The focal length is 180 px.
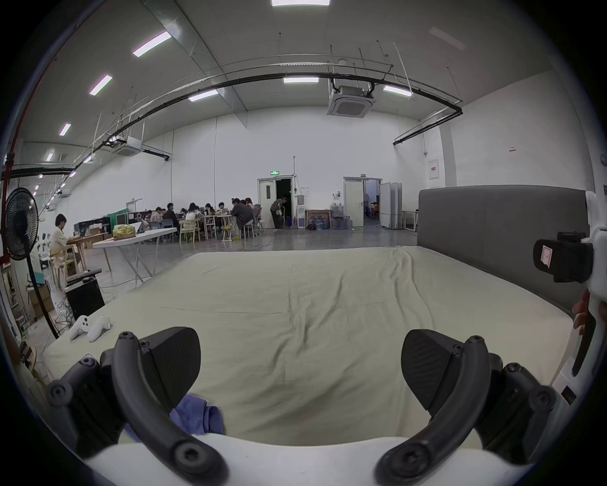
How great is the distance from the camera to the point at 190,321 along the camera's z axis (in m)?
0.478

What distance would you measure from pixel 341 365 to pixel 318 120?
835.7 centimetres

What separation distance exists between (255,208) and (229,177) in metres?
2.956

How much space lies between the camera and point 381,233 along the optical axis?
5.752 metres

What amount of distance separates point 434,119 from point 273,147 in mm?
7315

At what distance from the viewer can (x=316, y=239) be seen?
16.390ft

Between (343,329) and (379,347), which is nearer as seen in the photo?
(379,347)

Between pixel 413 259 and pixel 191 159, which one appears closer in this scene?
pixel 413 259

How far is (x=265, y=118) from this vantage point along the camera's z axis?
6.455 metres

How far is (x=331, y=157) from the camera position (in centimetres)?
691.9

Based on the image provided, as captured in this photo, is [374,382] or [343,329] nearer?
[374,382]

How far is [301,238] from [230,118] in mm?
6487

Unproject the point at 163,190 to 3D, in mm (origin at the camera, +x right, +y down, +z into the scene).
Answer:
(-6893, -2596, 6832)

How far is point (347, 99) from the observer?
308.0cm

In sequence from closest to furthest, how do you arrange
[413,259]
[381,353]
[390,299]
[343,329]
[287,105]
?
[381,353], [343,329], [390,299], [413,259], [287,105]

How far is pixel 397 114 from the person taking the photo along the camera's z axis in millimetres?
6234

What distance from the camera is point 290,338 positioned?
43.7cm

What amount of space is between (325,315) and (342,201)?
722.3cm

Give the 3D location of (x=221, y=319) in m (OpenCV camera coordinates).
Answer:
(-0.266, 0.246, 0.511)

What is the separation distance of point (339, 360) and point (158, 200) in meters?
10.141

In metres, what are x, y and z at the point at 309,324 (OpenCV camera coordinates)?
(0.017, 0.239, 0.494)

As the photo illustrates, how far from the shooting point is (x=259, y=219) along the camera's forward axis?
5927 mm

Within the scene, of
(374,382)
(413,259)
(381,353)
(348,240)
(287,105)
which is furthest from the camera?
(287,105)
